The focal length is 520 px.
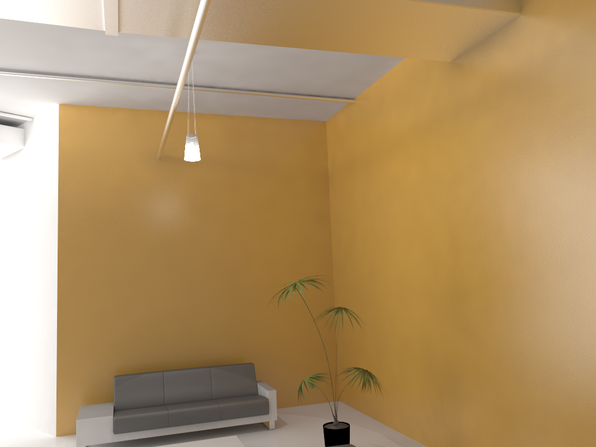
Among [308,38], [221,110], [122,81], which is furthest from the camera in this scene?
[221,110]

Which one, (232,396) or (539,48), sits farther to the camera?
(232,396)

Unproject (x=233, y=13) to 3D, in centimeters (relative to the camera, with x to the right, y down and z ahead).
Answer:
(-51, -166, 407)

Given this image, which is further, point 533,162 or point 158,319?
point 158,319

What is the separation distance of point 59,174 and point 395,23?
505cm

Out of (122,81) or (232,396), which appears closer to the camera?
(122,81)

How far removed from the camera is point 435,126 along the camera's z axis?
18.3 feet

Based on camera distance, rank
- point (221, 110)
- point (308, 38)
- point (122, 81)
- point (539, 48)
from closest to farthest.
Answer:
point (539, 48) → point (308, 38) → point (122, 81) → point (221, 110)

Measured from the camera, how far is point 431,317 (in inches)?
224

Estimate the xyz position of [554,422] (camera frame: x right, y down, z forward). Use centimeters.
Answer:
(203, 157, 408)

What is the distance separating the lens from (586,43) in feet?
12.4

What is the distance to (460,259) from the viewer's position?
17.0 feet

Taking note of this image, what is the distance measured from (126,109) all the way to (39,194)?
1.76m

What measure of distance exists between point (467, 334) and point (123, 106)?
5552 millimetres

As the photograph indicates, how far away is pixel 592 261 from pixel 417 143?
2621 millimetres

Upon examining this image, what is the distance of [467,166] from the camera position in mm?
5091

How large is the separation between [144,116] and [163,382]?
3790mm

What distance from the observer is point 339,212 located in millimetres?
8042

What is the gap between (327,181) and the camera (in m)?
8.44

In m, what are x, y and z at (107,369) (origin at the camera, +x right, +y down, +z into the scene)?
(-2.60, 2.00, 7.05)

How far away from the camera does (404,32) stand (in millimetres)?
4604

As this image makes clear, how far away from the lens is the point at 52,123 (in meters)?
7.34

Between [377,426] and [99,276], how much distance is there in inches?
167
